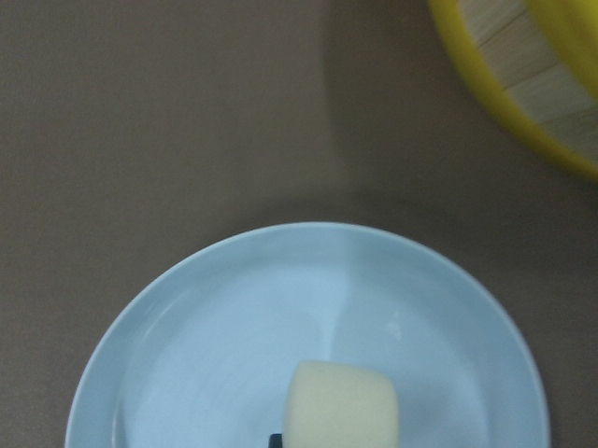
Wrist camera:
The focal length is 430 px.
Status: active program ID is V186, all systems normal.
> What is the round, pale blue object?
A plate
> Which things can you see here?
A light blue plate, a pale cream-coloured object, a small dark object beside it, and part of a yellow-rimmed object.
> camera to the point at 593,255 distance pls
19.7 cm, roughly.
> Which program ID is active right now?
V186
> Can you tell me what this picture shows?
A pale, cream-coloured object sits on a light blue plate on a brownish-grey surface, with part of a yellow-rimmed object in the top right corner.
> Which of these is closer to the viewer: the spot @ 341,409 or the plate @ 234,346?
Closer: the spot @ 341,409
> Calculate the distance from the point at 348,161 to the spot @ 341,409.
Best guess: 10.9 cm.
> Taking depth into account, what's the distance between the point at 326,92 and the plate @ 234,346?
Looks like 11.8 cm.
